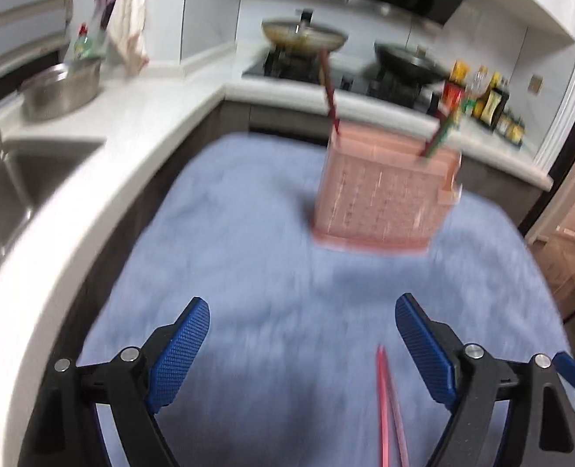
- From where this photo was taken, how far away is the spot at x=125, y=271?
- 291 millimeters
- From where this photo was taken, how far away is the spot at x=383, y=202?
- 304 millimeters
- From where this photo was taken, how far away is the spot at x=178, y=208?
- 370 millimeters
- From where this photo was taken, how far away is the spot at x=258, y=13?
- 914 millimeters
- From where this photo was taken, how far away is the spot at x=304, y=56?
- 817 millimeters
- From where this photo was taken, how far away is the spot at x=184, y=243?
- 327 millimeters
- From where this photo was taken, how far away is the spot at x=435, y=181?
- 275 millimeters
